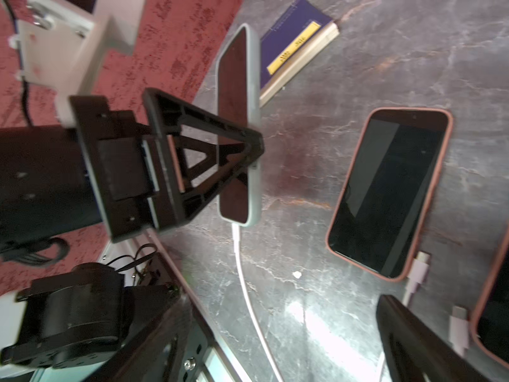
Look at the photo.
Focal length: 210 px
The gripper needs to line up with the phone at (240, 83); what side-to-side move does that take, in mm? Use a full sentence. The off-center distance of the phone at (240, 83) from the gripper centerline is 36 millimeters to the left.
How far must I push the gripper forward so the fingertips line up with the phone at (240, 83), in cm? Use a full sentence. The forward distance from the fingertips along the approach axis to the phone at (240, 83) is 14.0 centimeters.
